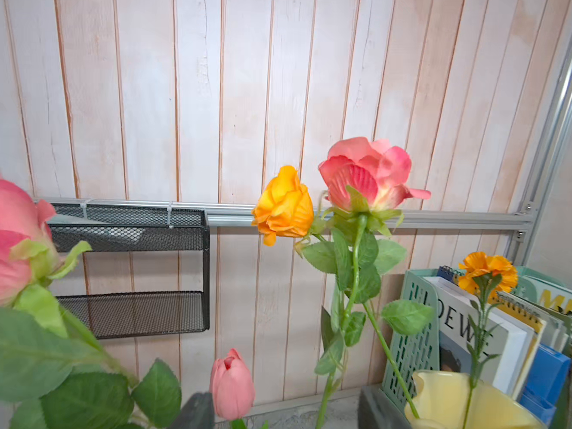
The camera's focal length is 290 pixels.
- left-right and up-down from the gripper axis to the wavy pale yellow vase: 25.2 centimetres right and 25.4 centimetres down
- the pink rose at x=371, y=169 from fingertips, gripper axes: 5.6 centimetres right, 4.0 centimetres up and 12.4 centimetres forward
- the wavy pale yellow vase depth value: 34.1 centimetres
